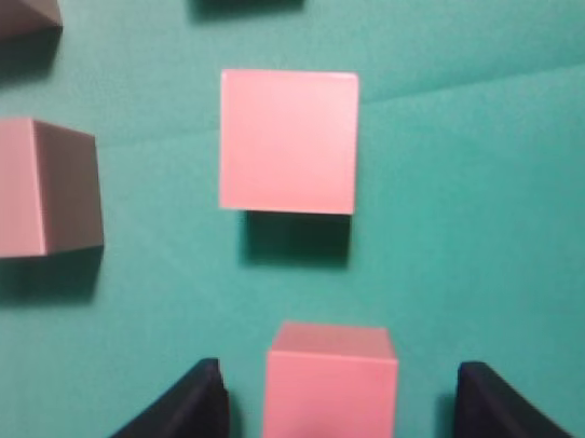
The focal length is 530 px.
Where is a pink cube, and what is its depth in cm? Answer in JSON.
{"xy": [330, 398], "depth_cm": 11.8}
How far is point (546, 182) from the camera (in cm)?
14.4
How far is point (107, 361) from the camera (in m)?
0.15
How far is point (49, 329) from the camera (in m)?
0.15
